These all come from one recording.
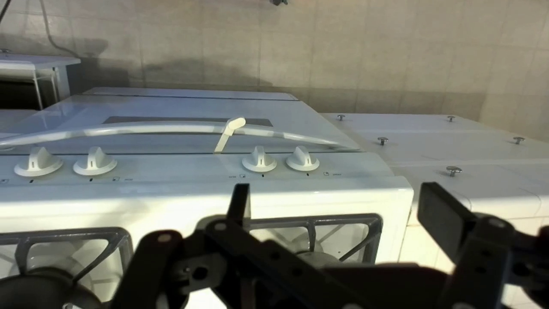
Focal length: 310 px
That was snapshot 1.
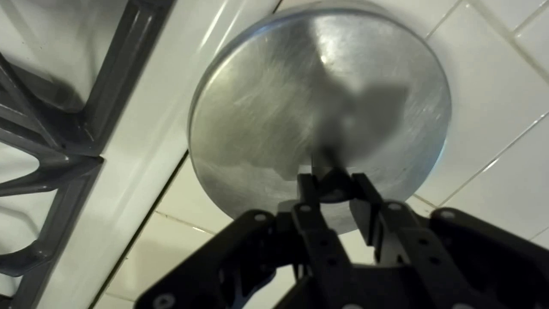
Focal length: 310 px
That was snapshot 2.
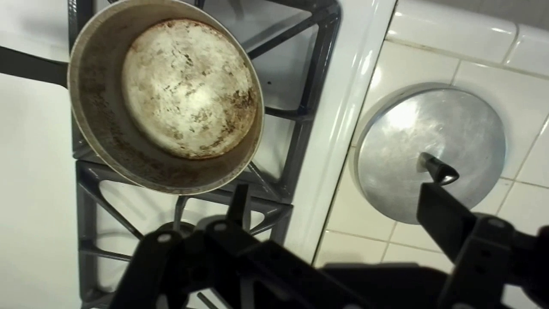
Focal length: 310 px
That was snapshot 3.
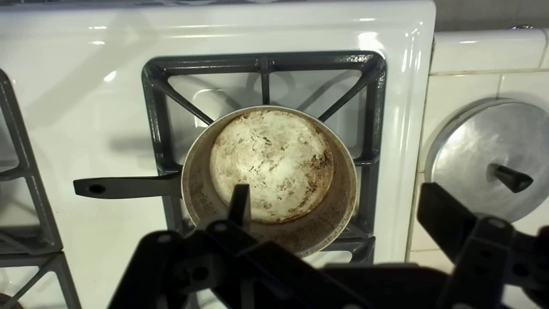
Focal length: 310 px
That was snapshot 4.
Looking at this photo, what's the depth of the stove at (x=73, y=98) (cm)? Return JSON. {"answer_cm": 34.4}
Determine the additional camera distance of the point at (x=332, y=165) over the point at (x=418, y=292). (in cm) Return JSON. {"answer_cm": 25.9}
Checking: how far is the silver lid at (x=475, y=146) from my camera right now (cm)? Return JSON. {"answer_cm": 36.2}
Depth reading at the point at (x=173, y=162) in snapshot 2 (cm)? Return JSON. {"answer_cm": 22.2}
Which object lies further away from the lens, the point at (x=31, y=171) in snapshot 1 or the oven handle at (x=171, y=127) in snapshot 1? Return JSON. {"answer": "oven handle at (x=171, y=127) in snapshot 1"}
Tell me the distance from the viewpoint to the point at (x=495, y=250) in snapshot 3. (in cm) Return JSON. {"answer_cm": 9.3}
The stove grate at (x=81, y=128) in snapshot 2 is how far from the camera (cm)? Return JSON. {"answer_cm": 20.1}
